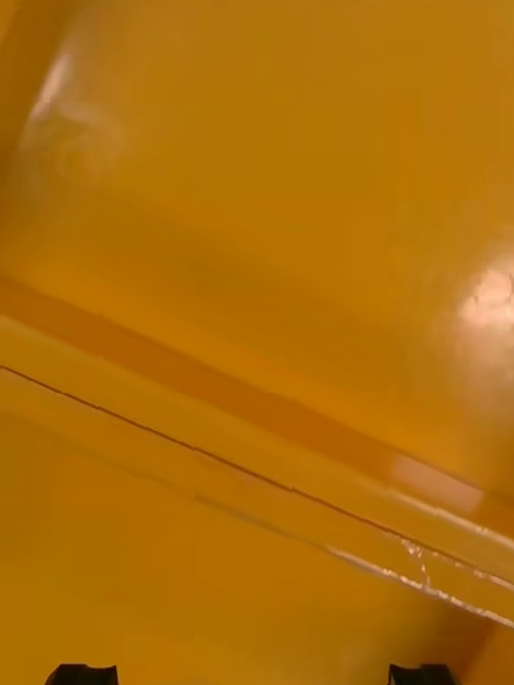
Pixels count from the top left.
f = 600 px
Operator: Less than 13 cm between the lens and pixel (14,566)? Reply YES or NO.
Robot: NO
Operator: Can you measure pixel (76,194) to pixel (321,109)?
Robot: 10.6 cm
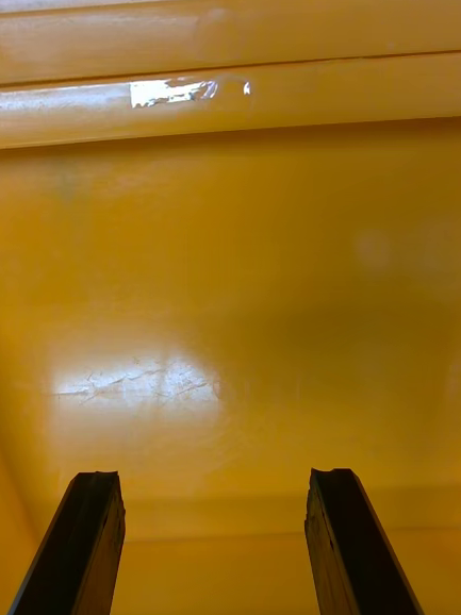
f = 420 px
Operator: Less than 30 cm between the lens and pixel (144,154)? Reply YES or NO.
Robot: YES
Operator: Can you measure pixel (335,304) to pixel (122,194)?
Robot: 11.5 cm
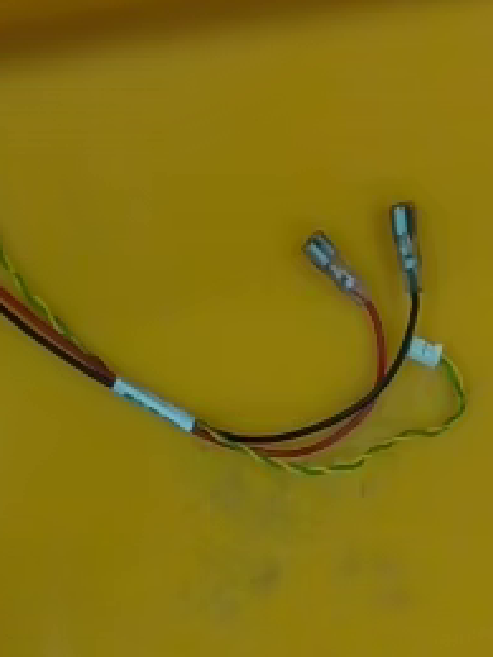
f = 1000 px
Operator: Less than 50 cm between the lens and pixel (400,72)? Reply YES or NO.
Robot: YES
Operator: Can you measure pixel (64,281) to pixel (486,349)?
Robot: 11.1 cm
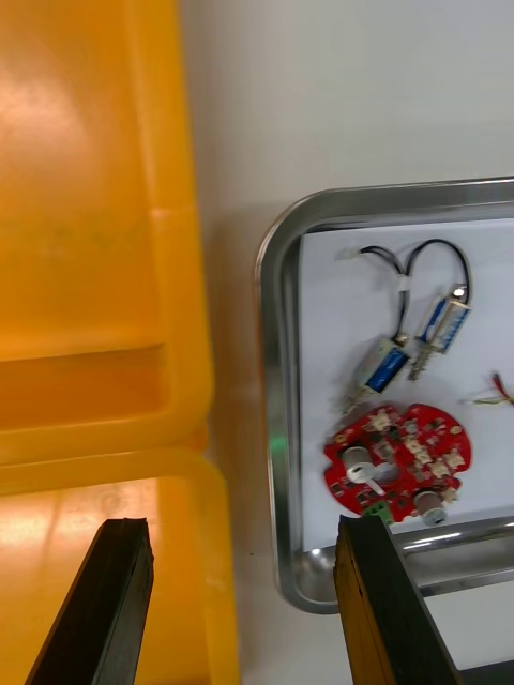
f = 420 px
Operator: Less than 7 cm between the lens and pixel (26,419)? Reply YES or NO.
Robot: NO
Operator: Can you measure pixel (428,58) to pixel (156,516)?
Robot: 29.4 cm
